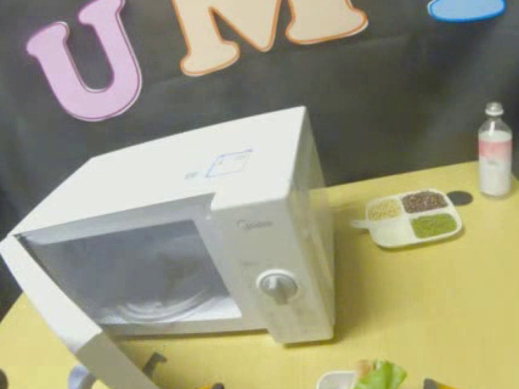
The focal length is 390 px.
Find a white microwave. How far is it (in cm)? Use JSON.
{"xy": [223, 208], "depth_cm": 36.3}
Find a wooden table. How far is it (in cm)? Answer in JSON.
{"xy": [513, 319], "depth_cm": 44.0}
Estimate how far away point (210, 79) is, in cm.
69.0
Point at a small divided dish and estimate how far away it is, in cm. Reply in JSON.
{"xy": [412, 218], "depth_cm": 65.7}
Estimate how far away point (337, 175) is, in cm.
82.8
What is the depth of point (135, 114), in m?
0.733
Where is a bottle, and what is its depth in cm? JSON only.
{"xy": [494, 148], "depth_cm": 61.6}
